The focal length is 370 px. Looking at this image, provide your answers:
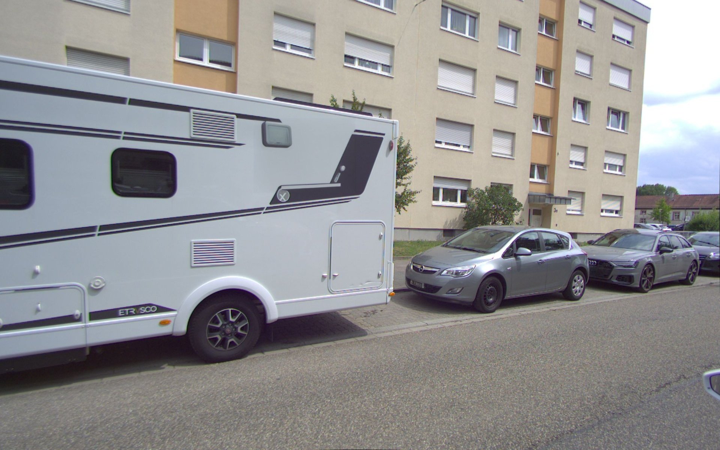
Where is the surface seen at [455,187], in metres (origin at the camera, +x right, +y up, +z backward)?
(4.79, 2.02, -19.13)

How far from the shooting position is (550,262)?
7.40 metres

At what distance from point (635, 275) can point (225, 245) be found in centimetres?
971

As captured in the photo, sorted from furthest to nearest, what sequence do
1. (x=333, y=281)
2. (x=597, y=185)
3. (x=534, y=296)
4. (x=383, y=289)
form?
(x=597, y=185)
(x=534, y=296)
(x=383, y=289)
(x=333, y=281)

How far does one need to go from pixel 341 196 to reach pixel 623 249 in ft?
27.6

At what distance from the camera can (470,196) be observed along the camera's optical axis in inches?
762

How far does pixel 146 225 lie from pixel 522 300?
22.0 ft

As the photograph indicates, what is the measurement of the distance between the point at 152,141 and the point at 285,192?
1357 mm

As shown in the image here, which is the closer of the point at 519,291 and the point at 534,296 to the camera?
the point at 519,291

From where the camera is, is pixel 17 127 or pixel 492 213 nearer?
pixel 17 127

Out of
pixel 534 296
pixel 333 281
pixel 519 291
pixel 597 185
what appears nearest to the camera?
pixel 333 281

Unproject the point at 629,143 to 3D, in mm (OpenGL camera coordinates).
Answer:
(18570, 5620, -25715)

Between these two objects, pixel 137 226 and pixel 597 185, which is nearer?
pixel 137 226

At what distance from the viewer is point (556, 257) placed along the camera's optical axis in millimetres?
7591

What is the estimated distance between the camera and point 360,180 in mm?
4681

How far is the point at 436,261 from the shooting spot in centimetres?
658

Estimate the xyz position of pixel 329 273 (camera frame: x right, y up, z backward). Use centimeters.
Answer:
(-41, -53, -452)

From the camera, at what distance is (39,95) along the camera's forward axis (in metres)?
3.00

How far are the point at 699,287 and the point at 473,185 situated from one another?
10347 millimetres

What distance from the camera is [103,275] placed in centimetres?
335

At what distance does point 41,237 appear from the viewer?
10.1ft

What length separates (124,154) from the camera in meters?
3.35

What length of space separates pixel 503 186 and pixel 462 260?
1214 cm
